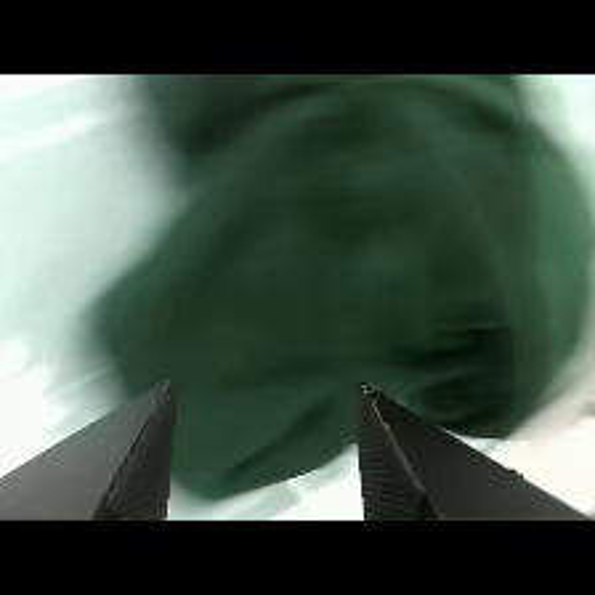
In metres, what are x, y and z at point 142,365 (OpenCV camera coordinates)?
(-0.068, 0.029, 0.322)

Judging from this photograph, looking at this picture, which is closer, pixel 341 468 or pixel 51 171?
pixel 51 171

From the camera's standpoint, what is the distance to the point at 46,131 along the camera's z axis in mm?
287

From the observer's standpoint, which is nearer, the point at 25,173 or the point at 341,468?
the point at 25,173

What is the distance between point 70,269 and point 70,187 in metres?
0.038

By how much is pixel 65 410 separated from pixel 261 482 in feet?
0.409

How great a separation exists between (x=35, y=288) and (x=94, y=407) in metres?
0.065

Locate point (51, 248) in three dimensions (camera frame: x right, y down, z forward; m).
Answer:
(-0.104, -0.028, 0.295)

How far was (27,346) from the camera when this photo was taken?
11.63 inches

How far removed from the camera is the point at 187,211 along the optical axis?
325mm

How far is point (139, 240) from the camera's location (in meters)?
0.316

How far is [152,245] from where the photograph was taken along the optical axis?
319 mm

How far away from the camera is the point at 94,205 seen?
30.2cm

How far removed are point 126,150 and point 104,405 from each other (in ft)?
0.411

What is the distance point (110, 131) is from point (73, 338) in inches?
3.94

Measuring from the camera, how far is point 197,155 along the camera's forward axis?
1.062ft

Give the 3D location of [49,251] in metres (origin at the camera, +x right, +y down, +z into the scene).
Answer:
(-0.105, -0.026, 0.295)

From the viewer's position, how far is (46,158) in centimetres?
28.9

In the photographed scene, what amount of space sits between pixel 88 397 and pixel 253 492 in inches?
4.63

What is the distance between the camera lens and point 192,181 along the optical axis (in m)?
0.324
